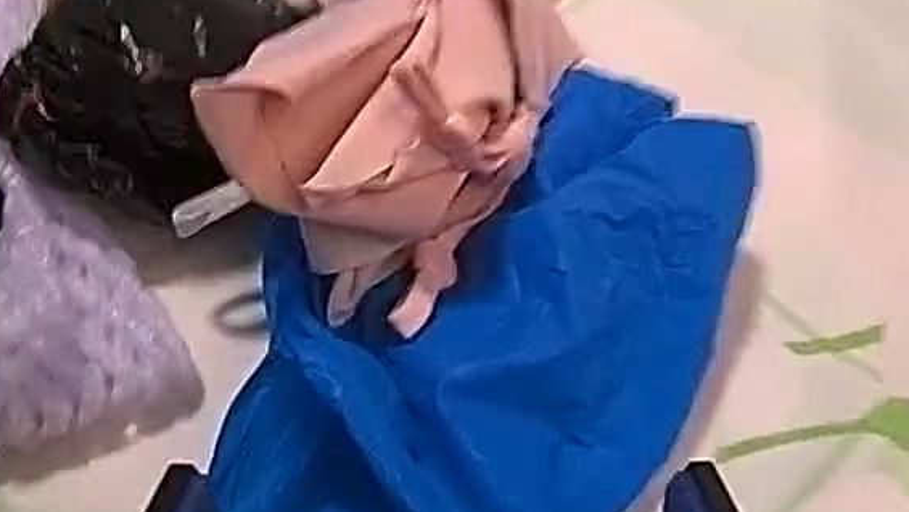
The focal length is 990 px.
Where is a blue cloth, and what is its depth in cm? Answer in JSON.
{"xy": [414, 501], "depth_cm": 14.3}
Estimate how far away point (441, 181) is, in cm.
15.9
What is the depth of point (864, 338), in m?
0.18
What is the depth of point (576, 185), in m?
0.17
